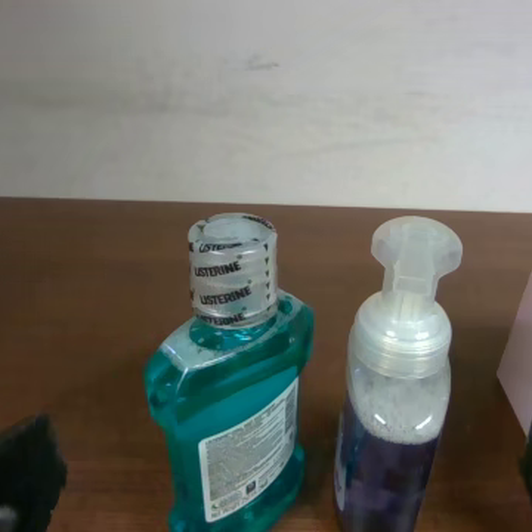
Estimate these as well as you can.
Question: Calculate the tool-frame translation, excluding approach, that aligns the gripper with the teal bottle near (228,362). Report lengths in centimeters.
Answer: 2.4 centimeters to the left, 3.6 centimeters down.

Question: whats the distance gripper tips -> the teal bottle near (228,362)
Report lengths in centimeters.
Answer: About 8.3 centimeters.

